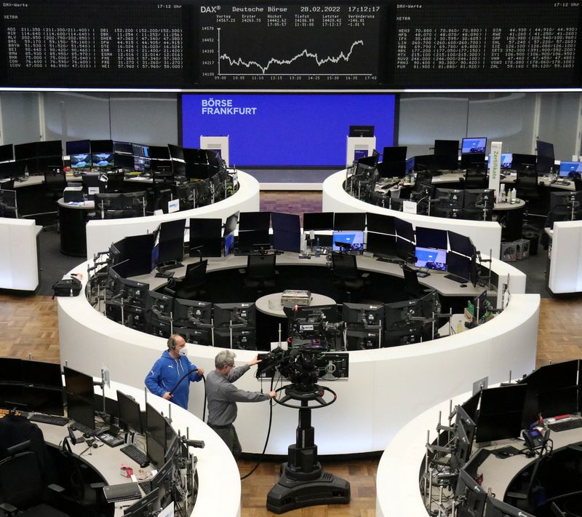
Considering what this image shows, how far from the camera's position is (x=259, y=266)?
10.6 metres

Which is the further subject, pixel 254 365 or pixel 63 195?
pixel 63 195

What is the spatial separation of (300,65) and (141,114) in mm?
3547

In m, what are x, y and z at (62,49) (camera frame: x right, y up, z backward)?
(-4.18, 3.83, -16.19)

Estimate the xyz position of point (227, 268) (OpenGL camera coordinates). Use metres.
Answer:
(-0.76, -0.12, -10.56)

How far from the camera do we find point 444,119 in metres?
17.9

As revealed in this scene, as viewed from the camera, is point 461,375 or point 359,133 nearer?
point 461,375

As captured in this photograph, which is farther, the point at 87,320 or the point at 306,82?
the point at 306,82

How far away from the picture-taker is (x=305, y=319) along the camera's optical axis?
7.88 meters

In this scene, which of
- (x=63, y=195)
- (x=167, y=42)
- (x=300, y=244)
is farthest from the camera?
(x=167, y=42)

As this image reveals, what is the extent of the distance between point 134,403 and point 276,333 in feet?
12.6

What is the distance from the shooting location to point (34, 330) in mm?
10531

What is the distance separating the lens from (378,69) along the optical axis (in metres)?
16.4

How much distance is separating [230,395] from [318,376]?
71 centimetres

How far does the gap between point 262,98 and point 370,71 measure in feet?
7.62

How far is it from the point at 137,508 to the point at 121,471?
1091 mm

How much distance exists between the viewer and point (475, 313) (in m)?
8.75

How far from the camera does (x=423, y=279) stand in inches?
393

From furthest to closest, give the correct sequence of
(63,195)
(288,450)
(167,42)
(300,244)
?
(167,42)
(63,195)
(300,244)
(288,450)

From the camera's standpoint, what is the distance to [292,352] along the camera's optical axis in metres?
6.83

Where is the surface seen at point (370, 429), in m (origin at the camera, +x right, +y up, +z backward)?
(0.69, -1.47, -7.62)

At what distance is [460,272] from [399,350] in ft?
8.38

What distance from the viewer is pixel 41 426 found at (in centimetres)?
674
